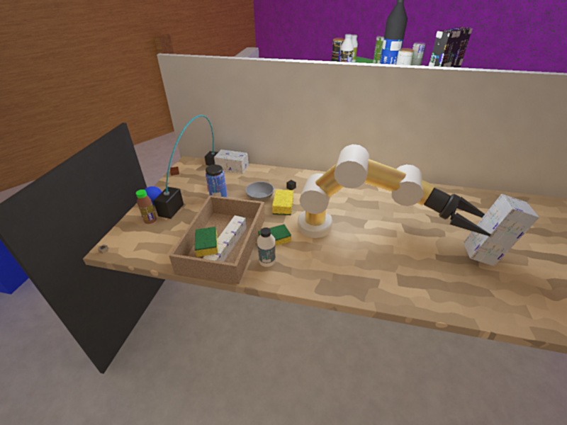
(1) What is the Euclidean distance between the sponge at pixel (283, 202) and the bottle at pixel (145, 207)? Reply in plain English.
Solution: The actual distance between the sponge at pixel (283, 202) and the bottle at pixel (145, 207) is close to 47.0 centimetres.
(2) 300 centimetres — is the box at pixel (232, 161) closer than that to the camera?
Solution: Yes.
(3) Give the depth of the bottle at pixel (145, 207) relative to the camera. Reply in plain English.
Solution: The depth of the bottle at pixel (145, 207) is 110.2 centimetres.
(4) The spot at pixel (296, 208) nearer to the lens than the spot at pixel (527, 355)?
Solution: Yes.
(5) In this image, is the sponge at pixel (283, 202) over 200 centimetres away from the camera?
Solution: No.
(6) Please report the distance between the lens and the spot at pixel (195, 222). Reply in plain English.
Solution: In this image, the depth of the spot at pixel (195, 222) is roughly 104.4 centimetres.
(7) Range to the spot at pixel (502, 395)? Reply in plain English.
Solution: The depth of the spot at pixel (502, 395) is 149.7 centimetres.
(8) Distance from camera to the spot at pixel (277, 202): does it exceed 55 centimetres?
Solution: Yes.
